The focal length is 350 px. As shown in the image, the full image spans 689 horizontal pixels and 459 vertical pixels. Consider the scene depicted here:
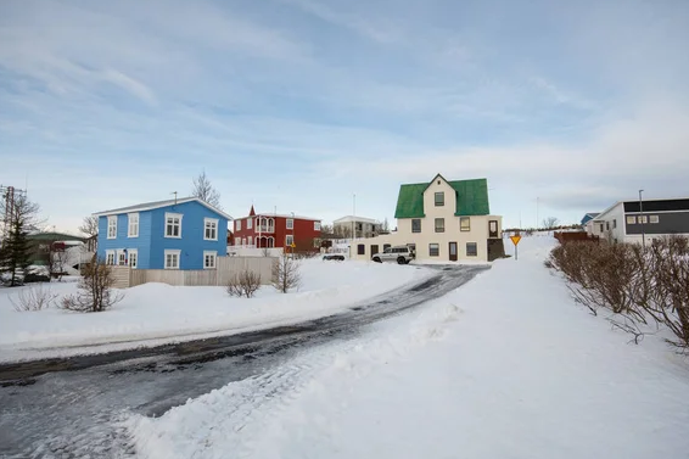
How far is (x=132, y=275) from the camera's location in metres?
22.0

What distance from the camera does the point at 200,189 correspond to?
4944 centimetres

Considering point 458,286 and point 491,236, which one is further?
point 491,236

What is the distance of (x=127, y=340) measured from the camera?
366 inches

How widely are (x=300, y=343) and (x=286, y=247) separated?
4773 centimetres

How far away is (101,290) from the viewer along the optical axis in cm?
1313

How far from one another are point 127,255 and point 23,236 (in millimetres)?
10212

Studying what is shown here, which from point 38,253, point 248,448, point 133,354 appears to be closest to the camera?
point 248,448

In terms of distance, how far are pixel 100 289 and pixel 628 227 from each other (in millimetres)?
52841

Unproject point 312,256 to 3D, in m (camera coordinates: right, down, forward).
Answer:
(-4.51, 3.73, 48.40)

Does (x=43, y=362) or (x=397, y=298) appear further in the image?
(x=397, y=298)

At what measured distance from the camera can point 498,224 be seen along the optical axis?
4312 centimetres

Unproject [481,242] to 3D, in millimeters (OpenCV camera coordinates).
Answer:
(15747, 1549, 40353)

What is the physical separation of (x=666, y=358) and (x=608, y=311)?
197 inches

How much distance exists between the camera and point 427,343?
7.57 meters

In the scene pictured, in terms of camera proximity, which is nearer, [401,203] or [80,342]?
[80,342]

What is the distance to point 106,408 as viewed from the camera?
5085 mm

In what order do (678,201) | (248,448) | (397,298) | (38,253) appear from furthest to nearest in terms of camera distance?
(38,253) → (678,201) → (397,298) → (248,448)

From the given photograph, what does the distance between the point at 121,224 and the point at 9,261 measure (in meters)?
9.53

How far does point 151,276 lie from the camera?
22.3 meters

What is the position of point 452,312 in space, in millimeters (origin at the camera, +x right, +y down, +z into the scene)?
(3248, 2501, 10567)

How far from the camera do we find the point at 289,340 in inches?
363

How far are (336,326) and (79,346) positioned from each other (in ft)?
22.1
